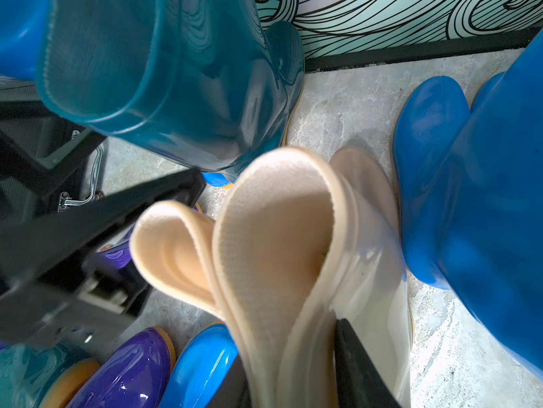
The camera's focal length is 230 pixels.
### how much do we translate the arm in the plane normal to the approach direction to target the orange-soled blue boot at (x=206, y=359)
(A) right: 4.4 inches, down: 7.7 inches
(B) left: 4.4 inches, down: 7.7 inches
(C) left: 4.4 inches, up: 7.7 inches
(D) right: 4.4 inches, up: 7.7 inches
(B) left: 4.4 inches, down: 7.7 inches

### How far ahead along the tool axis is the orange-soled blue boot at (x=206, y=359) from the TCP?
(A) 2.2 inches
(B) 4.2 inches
(B) 4.2 inches

